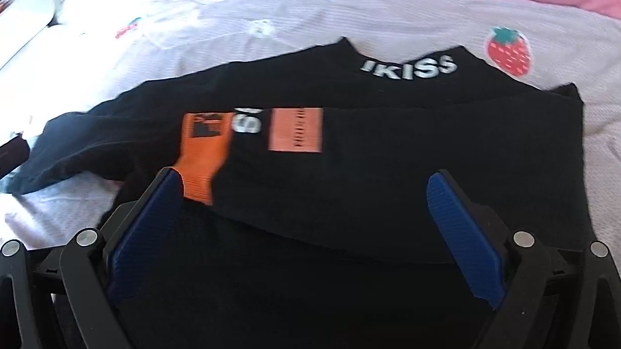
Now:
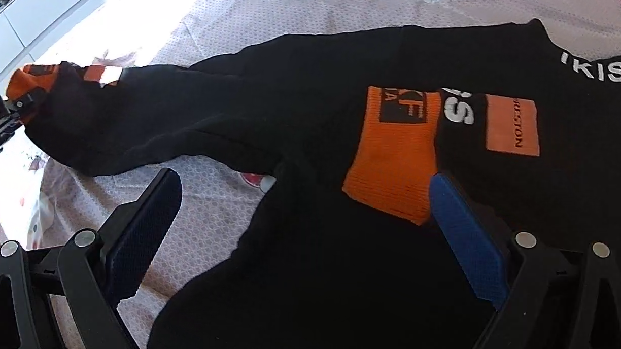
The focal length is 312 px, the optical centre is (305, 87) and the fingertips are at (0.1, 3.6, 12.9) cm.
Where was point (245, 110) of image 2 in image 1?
[112, 139]
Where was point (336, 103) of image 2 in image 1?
[169, 127]
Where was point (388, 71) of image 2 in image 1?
[211, 99]
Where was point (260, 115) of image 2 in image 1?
[119, 141]
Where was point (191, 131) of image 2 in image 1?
[79, 156]
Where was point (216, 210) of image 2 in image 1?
[97, 207]
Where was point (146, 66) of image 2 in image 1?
[60, 115]
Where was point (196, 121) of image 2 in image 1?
[82, 149]
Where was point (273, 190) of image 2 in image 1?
[122, 188]
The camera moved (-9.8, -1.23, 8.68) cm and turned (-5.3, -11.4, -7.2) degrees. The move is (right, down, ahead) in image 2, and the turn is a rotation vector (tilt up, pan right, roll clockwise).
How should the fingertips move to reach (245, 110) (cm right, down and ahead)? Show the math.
In image 1: (112, 139)
Lens distortion: too large to triangulate
Depth by eye ≈ 21.5 cm
Right of the camera = (x − centre x) × depth / focal length = (245 − 305) × 21.5 / 312 = -4.1 cm
Down from the camera = (y − centre y) × depth / focal length = (110 − 87) × 21.5 / 312 = 1.6 cm
Offset = (right, down, depth) − fingertips = (-4.1, 1.6, 21.5) − (0.1, 3.6, 12.9) = (-4.2, -2.0, 8.6) cm
Between the fingers? no
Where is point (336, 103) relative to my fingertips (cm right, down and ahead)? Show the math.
In image 1: (169, 127)
Lens distortion: too large to triangulate
Depth by eye ≈ 21.4 cm
Right of the camera = (x − centre x) × depth / focal length = (336 − 305) × 21.4 / 312 = 2.1 cm
Down from the camera = (y − centre y) × depth / focal length = (103 − 87) × 21.4 / 312 = 1.1 cm
Offset = (right, down, depth) − fingertips = (2.1, 1.1, 21.4) − (0.1, 3.6, 12.9) = (2.0, -2.5, 8.5) cm
Between the fingers? no
